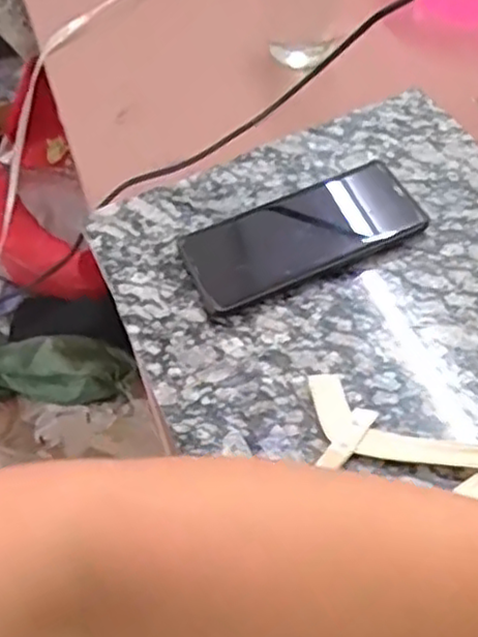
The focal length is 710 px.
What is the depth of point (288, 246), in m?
0.489
